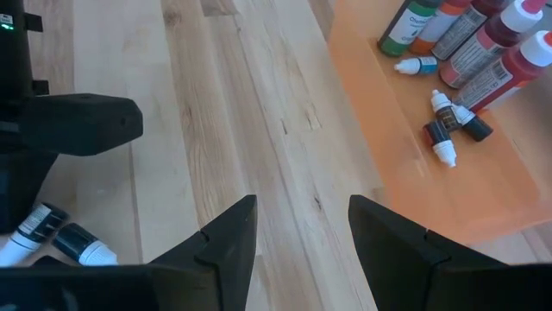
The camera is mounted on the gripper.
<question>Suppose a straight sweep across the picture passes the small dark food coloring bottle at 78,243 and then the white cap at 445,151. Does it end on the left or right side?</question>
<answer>right</answer>
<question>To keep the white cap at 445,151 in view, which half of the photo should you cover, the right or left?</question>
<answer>left</answer>
